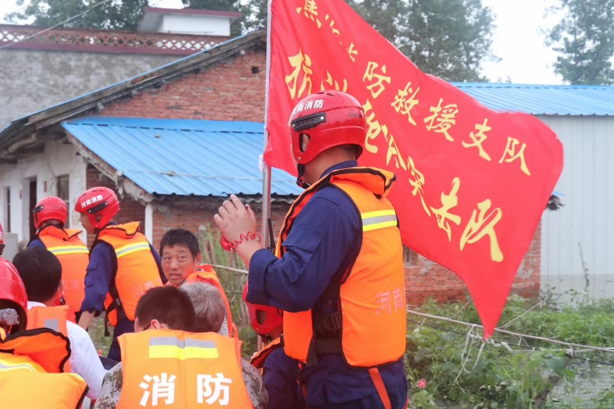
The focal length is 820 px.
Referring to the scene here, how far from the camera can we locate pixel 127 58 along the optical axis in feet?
86.8

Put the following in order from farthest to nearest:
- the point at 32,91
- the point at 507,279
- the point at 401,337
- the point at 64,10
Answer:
the point at 64,10 → the point at 32,91 → the point at 507,279 → the point at 401,337

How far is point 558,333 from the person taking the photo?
35.0 feet

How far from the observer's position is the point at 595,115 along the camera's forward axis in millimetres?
18494

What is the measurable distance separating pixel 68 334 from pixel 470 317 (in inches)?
379

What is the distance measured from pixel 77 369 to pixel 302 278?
3.72 feet

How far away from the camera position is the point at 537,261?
15.4 meters

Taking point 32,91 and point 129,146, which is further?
point 32,91

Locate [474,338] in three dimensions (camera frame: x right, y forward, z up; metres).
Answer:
(1.78, 8.66, -1.43)

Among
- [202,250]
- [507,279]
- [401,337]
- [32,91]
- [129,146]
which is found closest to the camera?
[401,337]

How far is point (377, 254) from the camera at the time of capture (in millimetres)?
3009

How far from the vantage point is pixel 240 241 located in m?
3.11

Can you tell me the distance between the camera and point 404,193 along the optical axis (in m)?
4.31

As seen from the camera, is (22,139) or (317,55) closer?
(317,55)

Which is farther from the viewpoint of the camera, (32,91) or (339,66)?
(32,91)

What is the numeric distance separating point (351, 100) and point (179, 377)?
1.29m

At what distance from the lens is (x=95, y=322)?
12816 millimetres

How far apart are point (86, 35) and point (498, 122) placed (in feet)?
77.5

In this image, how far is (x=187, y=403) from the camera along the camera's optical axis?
2534 millimetres

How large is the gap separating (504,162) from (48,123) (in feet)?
41.4

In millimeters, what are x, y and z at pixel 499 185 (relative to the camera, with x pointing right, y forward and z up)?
(1005, 4266, 98)

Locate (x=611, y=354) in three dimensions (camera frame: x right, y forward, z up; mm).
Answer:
(3668, 9741, -1809)

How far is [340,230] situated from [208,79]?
14.8 m
